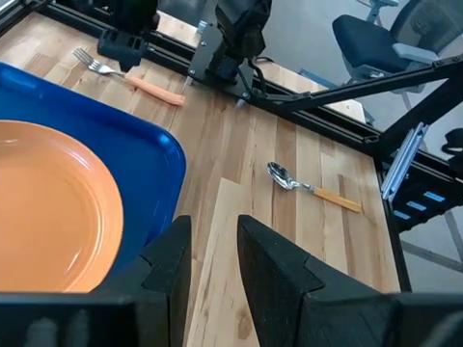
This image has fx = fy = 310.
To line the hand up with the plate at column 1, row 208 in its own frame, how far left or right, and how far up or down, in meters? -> left by 0.222m, then down by 0.097m
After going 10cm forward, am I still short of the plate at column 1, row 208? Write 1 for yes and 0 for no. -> 1
